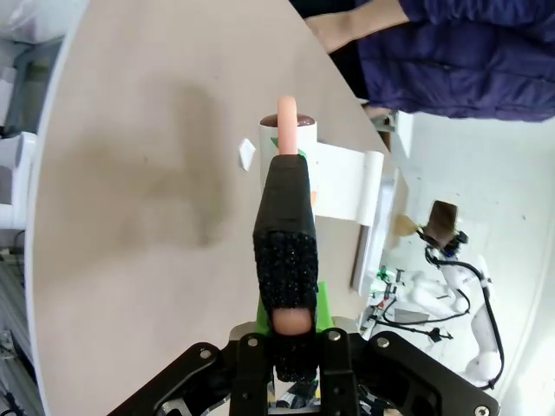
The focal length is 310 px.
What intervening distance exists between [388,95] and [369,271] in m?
0.633

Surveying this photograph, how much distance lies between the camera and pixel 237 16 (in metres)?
0.242

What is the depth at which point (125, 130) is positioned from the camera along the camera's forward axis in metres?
0.178

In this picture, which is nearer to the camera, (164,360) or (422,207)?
(164,360)

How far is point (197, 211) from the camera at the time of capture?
0.256m

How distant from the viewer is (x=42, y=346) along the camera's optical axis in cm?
14.1

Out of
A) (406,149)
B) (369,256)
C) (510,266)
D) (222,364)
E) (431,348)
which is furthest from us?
(431,348)

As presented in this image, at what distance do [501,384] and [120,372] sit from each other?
4.661 metres

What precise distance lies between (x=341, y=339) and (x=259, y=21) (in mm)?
302

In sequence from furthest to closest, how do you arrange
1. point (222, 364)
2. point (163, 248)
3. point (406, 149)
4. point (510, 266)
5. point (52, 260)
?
point (510, 266) > point (406, 149) > point (163, 248) > point (52, 260) > point (222, 364)

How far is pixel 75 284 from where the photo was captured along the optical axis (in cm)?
16.2

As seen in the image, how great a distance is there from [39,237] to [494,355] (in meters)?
1.218

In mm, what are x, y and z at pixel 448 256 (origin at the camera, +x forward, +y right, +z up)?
(1081, 632, -124)

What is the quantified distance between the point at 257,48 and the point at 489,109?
0.592 m

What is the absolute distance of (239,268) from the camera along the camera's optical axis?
331 mm

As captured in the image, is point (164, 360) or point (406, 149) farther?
point (406, 149)

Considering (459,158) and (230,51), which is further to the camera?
(459,158)

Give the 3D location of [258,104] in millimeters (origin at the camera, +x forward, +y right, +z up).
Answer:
(305, -25, 123)

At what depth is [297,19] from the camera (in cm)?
33.5

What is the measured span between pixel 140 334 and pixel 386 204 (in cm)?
100.1

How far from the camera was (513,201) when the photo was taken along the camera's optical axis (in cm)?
321.5

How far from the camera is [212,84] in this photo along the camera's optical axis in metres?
0.240

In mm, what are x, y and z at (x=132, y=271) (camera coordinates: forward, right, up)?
(204, -108, -34)
